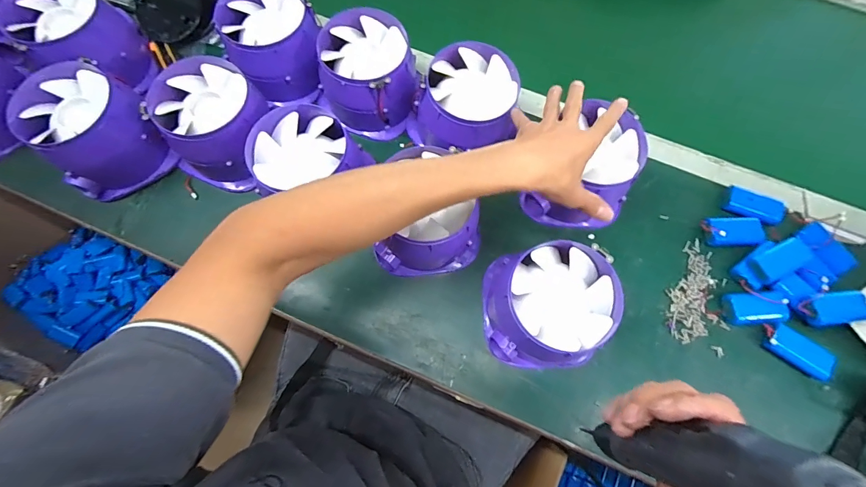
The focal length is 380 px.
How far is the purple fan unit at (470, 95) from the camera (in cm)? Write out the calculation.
Opposite edges: (418, 95), (519, 95)
True size ~ 13.3 cm
Size in the image = 519 - 418 = 101 px
Depth = focal length * true size / size in the image = 380 * 13.3 / 101 = 50.0 cm
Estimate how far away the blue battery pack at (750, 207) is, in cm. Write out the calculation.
Opposite edges: (725, 197), (784, 217)
True size ~ 8.4 cm
Size in the image = sqrt((784 - 725)**2 + (217 - 197)**2) = 62 px
Depth = focal length * true size / size in the image = 380 * 8.4 / 62 = 51.5 cm
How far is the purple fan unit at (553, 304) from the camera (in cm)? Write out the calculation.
Opposite edges: (482, 304), (625, 304)
True size ~ 16.1 cm
Size in the image = 625 - 482 = 143 px
Depth = focal length * true size / size in the image = 380 * 16.1 / 143 = 42.8 cm
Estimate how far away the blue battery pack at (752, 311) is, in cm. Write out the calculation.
Opposite edges: (722, 309), (789, 309)
True size ~ 8.2 cm
Size in the image = 789 - 722 = 67 px
Depth = focal length * true size / size in the image = 380 * 8.2 / 67 = 46.5 cm
